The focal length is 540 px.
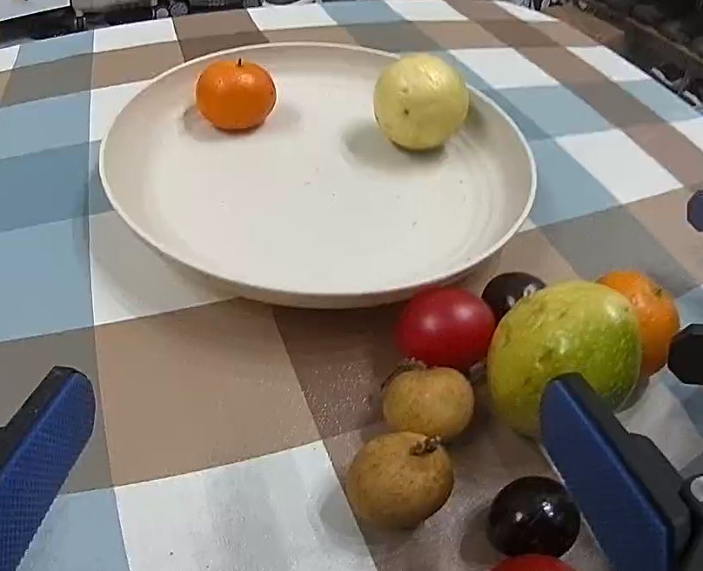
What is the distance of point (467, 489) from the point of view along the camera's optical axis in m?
0.190

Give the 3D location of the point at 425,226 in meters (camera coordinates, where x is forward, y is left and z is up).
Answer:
(0.282, -0.040, 0.031)

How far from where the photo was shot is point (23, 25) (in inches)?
64.38

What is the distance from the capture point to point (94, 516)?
0.164 meters

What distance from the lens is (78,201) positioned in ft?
0.903

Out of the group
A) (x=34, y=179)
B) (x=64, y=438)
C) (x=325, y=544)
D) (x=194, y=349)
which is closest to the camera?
(x=64, y=438)

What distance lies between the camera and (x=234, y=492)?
181 millimetres

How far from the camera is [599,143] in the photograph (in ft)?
1.242

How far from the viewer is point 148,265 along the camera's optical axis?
250 millimetres

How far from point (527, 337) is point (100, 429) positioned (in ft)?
0.536

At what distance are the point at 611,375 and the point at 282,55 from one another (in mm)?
310

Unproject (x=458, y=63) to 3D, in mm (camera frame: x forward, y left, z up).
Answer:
(450, -100, 199)

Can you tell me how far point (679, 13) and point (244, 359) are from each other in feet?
6.778

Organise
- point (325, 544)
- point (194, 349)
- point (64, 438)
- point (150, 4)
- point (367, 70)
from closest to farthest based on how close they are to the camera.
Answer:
point (64, 438), point (325, 544), point (194, 349), point (367, 70), point (150, 4)

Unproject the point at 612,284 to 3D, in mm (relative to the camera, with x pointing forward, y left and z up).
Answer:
(216, -115, -2)

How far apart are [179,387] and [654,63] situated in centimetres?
208.1

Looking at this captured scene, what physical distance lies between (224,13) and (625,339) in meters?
0.494

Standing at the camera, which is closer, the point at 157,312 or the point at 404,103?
the point at 157,312

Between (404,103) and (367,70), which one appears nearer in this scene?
(404,103)

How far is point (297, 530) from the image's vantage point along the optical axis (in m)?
0.174

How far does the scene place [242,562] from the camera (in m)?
0.163

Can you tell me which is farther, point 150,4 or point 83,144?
point 150,4

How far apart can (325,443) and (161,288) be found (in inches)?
4.23
